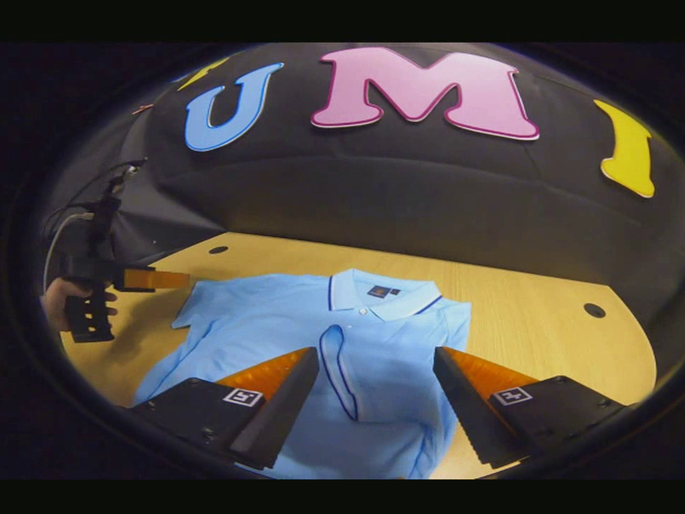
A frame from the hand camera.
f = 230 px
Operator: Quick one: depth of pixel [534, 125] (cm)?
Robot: ~20.5 cm
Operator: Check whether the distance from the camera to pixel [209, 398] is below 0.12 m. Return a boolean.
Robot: true
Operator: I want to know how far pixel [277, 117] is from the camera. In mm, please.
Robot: ~382 mm
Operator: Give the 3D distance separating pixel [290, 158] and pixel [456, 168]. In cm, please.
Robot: ~33.0 cm
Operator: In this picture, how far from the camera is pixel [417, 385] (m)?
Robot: ~0.188 m
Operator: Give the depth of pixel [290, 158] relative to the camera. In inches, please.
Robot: ~17.2 in
